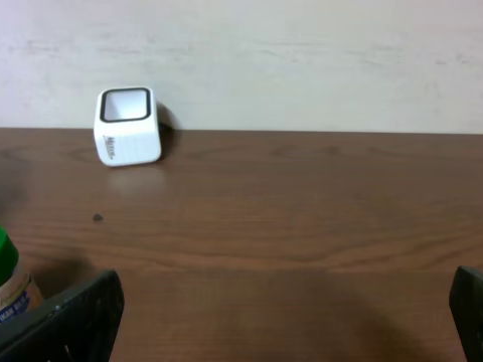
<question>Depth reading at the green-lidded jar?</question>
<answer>approximately 8.3 inches</answer>
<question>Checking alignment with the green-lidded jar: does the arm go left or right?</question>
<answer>left</answer>
